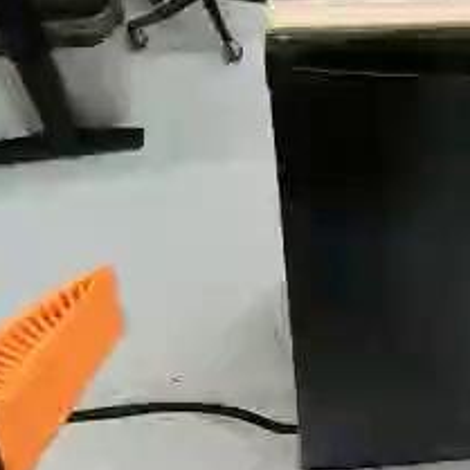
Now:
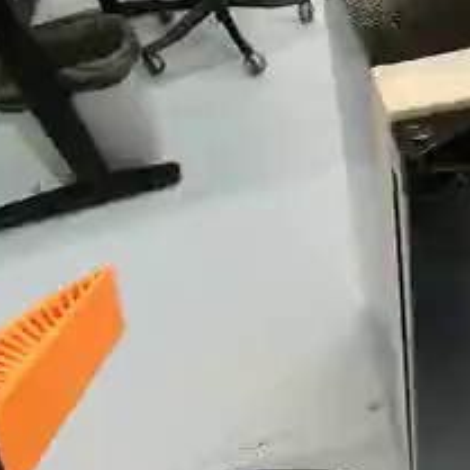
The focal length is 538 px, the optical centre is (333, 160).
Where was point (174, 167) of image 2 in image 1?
[139, 132]
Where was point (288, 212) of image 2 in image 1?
[240, 185]
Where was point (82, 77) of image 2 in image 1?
[64, 32]
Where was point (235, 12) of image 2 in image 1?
[221, 1]
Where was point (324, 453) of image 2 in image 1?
[233, 393]
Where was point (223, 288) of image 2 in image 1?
[166, 243]
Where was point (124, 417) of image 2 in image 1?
hidden
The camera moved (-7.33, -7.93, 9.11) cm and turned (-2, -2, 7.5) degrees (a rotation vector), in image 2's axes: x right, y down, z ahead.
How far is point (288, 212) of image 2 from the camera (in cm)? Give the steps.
Match in image 1: (240, 185)
Lens distortion: small
With the camera's turn undone = (240, 185) rotated by (2, 2, -7.5) degrees = (262, 177)
Parallax in y = 177 - 212 = -35 px
Pixels from centre = 177 - 160 = 17 px
Depth = (focal length * move down - pixels from centre * move ahead) / parallax = (538 * (-7.93) - 17 * 9.11) / (-35) = (-4266.34 - 154.87) / (-35) = -4421.21 / (-35) = 126.3 cm
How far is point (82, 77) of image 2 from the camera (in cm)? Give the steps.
Match in image 1: (64, 32)
Lens distortion: small
With the camera's turn undone = (64, 32) rotated by (2, 2, -7.5) degrees = (70, 49)
Parallax in y = 49 - 77 = -28 px
Pixels from centre = 49 - 160 = -111 px
Depth = (focal length * move down - pixels from centre * move ahead) / parallax = (538 * (-7.93) - (-111) * 9.11) / (-28) = (-4266.34 - (-1011.21)) / (-28) = -3255.13 / (-28) = 116.3 cm
